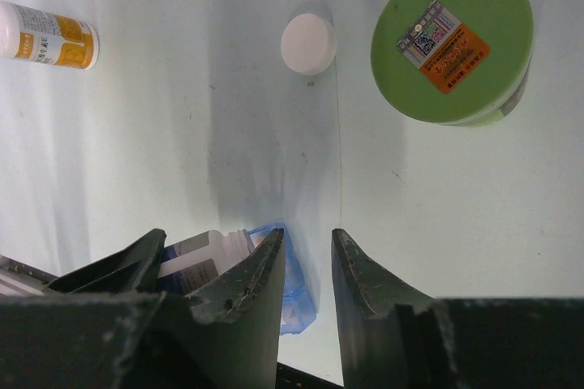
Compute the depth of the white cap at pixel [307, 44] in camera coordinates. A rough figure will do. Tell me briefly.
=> Depth: 9 inches.
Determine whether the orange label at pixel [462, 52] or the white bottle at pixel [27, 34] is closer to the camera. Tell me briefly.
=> Looks like the orange label.
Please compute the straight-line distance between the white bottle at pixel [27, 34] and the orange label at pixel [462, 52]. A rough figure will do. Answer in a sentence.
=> My estimate is 15 inches.
